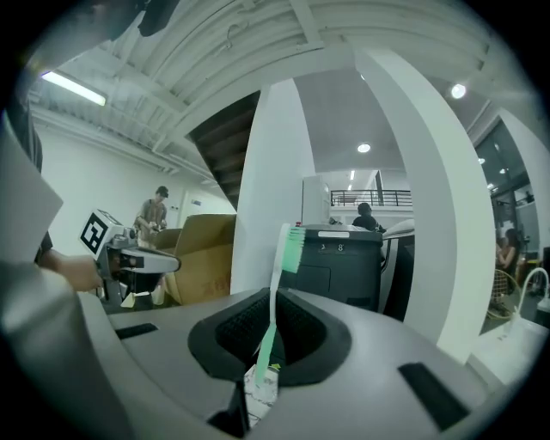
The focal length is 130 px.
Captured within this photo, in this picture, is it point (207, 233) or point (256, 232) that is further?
point (256, 232)

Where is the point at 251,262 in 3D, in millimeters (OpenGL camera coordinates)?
(-143, -238, -708)

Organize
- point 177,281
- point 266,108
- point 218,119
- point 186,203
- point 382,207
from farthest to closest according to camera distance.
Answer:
1. point 382,207
2. point 186,203
3. point 218,119
4. point 266,108
5. point 177,281

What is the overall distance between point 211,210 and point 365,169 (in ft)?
23.32

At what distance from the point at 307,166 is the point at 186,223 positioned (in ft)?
7.50

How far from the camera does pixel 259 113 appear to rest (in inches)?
32.84

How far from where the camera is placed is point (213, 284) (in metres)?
0.71

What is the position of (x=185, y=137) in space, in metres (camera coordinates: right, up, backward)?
(-1.391, 1.277, -1.524)

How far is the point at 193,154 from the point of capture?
1988 millimetres

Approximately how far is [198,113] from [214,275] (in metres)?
1.79

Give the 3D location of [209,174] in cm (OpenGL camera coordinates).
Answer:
(-150.1, 102.5, -260.8)

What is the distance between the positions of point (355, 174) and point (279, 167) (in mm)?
6494

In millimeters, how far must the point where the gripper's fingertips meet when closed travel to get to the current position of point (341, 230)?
493

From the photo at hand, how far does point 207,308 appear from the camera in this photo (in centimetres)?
6.5

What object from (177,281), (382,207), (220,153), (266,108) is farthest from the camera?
(382,207)

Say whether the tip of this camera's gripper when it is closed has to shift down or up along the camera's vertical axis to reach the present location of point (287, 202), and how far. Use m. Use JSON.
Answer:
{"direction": "up", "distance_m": 0.234}

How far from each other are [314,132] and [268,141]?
4831 mm

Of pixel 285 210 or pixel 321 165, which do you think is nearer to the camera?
pixel 285 210

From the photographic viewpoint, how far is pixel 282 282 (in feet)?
2.12

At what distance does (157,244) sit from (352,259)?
1.28 m

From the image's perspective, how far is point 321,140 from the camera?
472.0 centimetres

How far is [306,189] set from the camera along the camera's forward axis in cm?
179.4

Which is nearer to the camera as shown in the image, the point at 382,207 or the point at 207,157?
the point at 207,157

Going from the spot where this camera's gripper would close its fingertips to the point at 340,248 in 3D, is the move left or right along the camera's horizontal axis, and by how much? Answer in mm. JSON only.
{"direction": "right", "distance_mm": 300}

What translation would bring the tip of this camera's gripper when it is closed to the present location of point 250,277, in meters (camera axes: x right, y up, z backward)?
(-0.142, -0.269, -0.590)

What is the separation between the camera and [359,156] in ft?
16.57

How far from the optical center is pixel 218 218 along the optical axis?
62.9 centimetres
